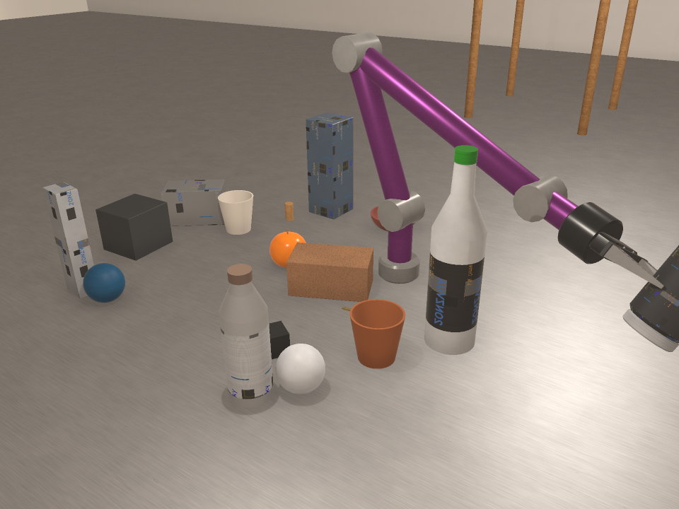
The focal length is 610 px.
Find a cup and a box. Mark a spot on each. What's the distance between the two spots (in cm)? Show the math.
Cup: pixel (238, 211), depth ≈ 124.1 cm
Box: pixel (194, 201), depth ≈ 129.0 cm
Difference across the image ≈ 10.3 cm
Depth difference = 129.0 - 124.1 = 4.9 cm
Total distance = sqrt(difference across the image^2 + depth difference^2) = sqrt(10.3^2 + 4.9^2) = 11.4 cm
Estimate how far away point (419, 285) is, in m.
1.08
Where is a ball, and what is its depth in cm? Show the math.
Pixel: (104, 283)
Edges: (83, 282), (124, 282)
Span in pixels = 124 - 83 = 41 px
Real span ≈ 6.5 cm
Depth = focal length * real span / span in pixels = 610 * 6.5 / 41 = 96.7 cm
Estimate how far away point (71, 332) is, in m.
0.96
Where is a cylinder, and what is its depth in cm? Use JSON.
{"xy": [289, 211], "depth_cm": 132.1}
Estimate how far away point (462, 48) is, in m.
3.40
